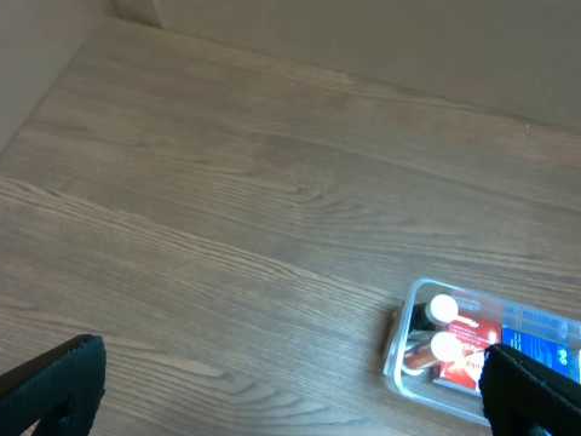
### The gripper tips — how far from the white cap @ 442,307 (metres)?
0.369 m

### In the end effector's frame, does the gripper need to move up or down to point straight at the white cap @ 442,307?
down

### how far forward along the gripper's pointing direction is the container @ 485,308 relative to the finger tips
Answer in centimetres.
30.2 cm

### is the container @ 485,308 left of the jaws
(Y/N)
N

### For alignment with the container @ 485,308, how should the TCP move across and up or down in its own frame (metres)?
0.231 m to the right, 0.228 m down

